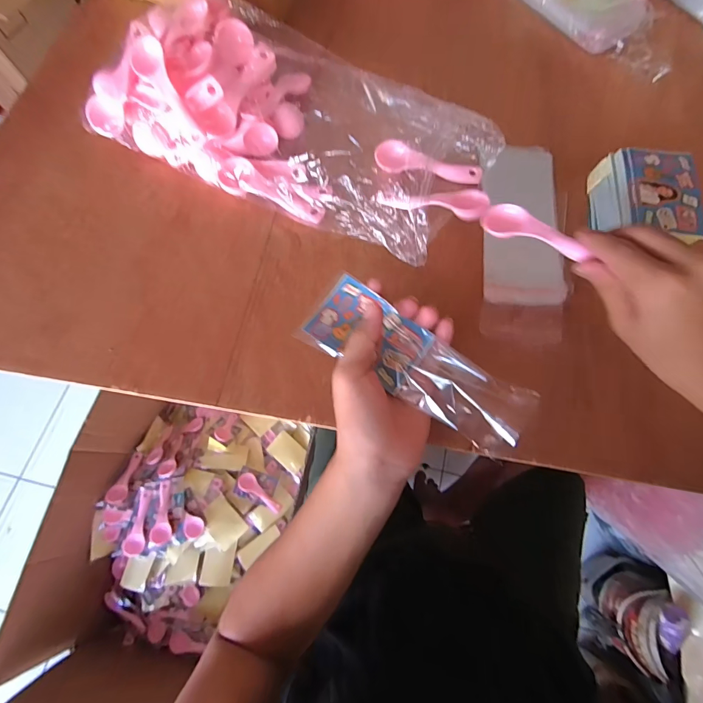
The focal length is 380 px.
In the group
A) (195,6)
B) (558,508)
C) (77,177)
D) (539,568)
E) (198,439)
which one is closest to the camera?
(195,6)

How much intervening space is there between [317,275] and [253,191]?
100mm

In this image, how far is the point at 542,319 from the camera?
1.111 feet

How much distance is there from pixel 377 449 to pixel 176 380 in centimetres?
18.9

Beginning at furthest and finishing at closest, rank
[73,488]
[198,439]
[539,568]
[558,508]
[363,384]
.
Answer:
[198,439] > [73,488] > [558,508] > [539,568] > [363,384]

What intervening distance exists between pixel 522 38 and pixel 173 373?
57.4 centimetres

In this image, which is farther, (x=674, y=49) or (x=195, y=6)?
(x=674, y=49)

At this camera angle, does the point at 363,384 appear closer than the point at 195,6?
Yes

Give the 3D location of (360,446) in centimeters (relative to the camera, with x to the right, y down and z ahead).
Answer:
(0.7, 6.1, 25.5)

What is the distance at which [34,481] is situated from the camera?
4.407 feet

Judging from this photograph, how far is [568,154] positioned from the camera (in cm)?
39.3

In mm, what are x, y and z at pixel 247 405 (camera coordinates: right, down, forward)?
(-86, 44, 329)

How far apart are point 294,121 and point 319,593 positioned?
0.454m

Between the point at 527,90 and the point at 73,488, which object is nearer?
the point at 527,90

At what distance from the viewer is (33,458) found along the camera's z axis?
1323 millimetres

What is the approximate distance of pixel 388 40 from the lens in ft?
1.534

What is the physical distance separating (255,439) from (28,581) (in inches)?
17.43

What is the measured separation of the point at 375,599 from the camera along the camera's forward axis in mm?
420

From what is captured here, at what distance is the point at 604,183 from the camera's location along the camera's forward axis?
350 mm

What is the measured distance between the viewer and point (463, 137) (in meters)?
0.381

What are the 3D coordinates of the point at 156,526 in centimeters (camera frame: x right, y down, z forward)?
(-38.7, 34.8, 81.7)

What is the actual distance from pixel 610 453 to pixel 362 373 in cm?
22.3

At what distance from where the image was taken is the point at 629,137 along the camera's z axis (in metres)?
0.397
